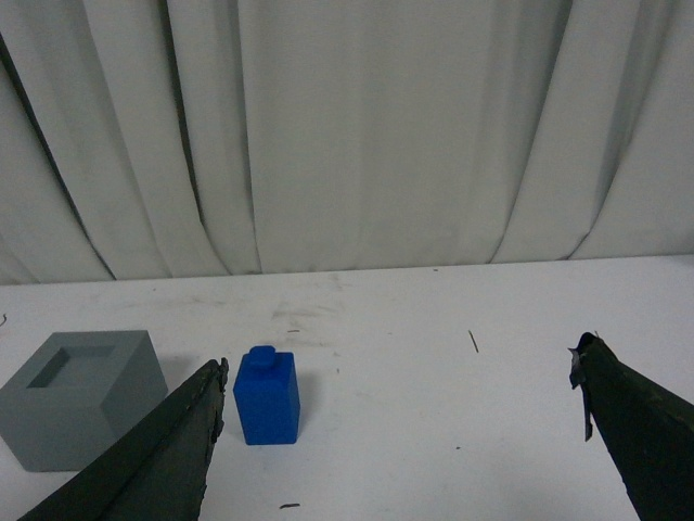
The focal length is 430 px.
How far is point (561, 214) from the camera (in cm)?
57.4
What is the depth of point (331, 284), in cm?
60.2
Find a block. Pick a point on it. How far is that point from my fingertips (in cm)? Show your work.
Where the fingertips would meet: at (381, 362), depth ≈ 10.0 cm
Block: at (266, 390), depth ≈ 34.4 cm
Ahead = object depth - fingertip depth = 34.4 - 10.0 = 24.4 cm
Right of the fingertips ≈ -7.3 cm
Down from the fingertips ≈ 7.7 cm
Total distance = sqrt(ahead^2 + right^2 + down^2) = sqrt(24.4^2 + (-7.3)^2 + 7.7^2) = 26.6 cm
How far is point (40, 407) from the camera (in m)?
0.325
